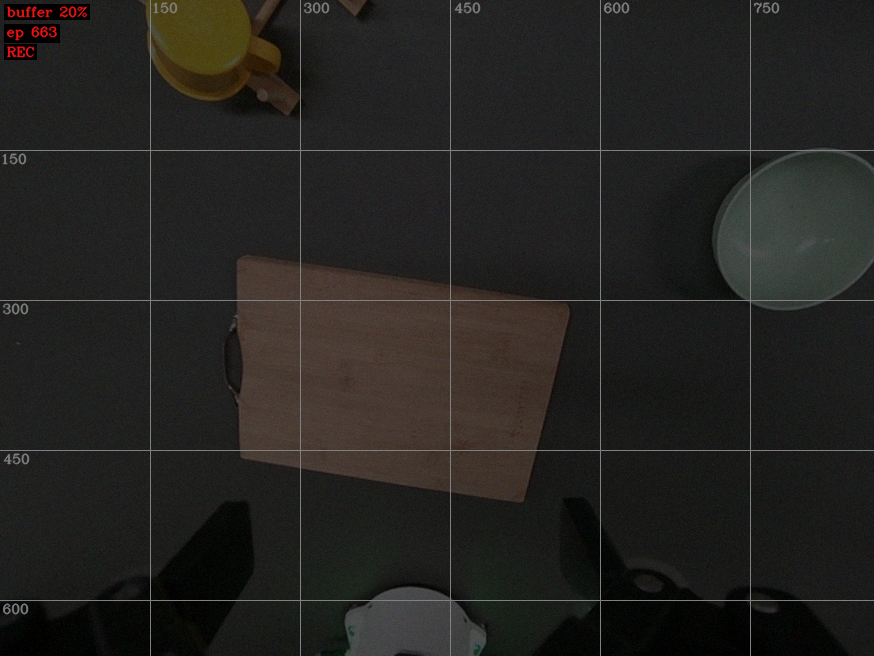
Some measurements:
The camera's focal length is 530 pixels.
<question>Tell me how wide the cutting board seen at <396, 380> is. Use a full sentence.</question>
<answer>The cutting board seen at <396, 380> has a width of 32.8 cm.</answer>
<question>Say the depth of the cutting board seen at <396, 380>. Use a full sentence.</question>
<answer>In this image, the depth of the cutting board seen at <396, 380> is roughly 55.6 cm.</answer>
